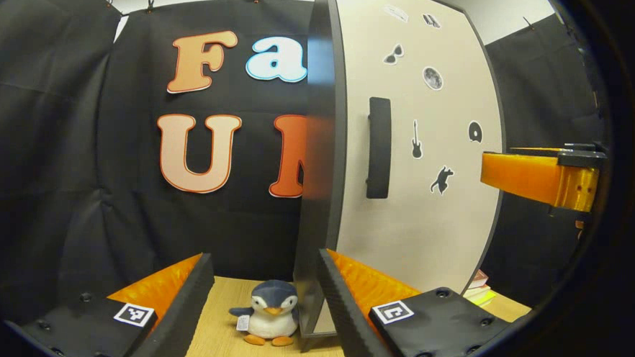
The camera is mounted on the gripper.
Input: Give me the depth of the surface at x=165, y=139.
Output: Seen from the camera, the surface at x=165, y=139 lies at a depth of 642 millimeters.
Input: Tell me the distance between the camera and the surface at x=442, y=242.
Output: The distance between the lens and the surface at x=442, y=242 is 349 millimeters.
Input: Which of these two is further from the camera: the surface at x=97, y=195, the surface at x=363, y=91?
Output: Given the surface at x=97, y=195 and the surface at x=363, y=91, the farther one from the lens is the surface at x=97, y=195.
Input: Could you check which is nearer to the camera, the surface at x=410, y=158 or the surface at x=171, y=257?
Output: Checking the surface at x=410, y=158 against the surface at x=171, y=257, the one with less depth is the surface at x=410, y=158.
